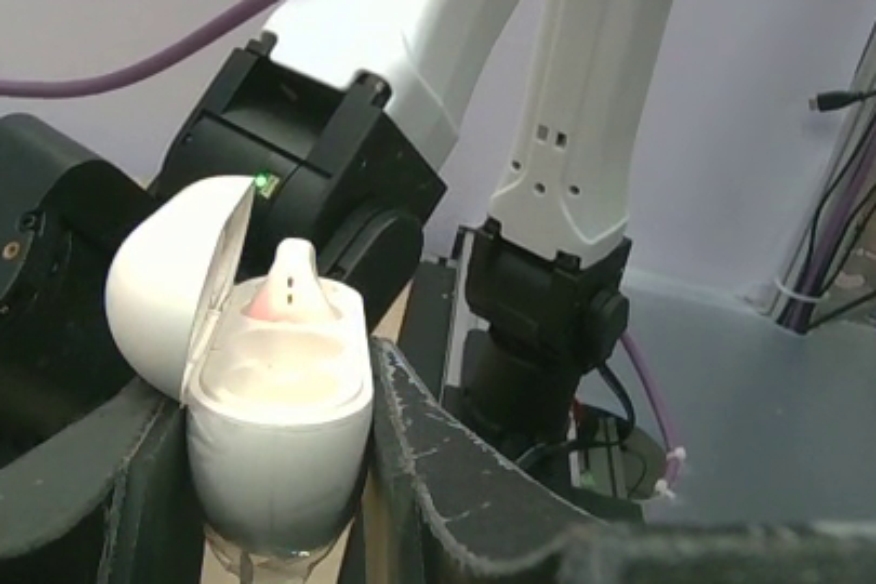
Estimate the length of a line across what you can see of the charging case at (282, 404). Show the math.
Actual span ≈ 5.2 cm
Edge pixels: (174, 196), (345, 525)
Span in the image = sqrt((345 - 174)^2 + (525 - 196)^2) = 371 px
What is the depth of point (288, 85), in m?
0.27
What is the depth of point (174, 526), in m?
0.10
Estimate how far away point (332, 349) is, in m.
0.12
